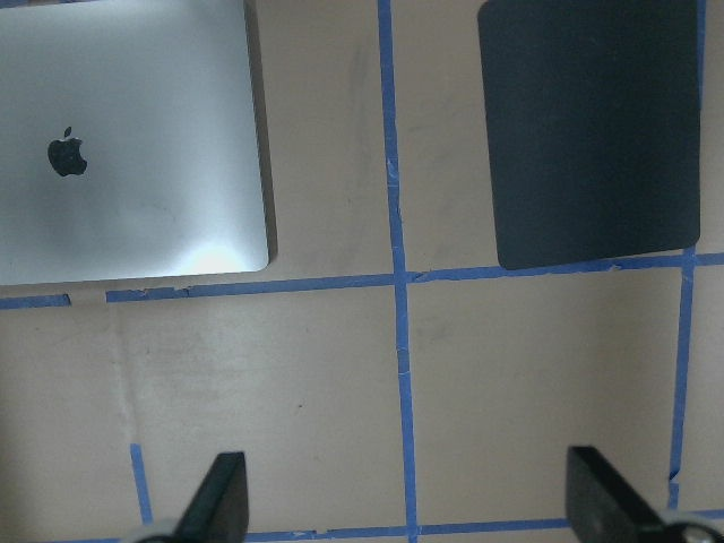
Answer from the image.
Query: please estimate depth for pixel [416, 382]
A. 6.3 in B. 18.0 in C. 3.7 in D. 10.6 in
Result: B.
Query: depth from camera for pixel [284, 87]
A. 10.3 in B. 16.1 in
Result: B.
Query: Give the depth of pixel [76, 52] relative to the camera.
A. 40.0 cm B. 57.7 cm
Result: A.
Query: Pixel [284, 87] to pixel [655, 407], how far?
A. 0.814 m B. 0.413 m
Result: B.
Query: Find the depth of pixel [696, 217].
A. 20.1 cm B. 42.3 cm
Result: B.
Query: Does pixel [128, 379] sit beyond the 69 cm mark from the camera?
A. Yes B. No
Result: B.
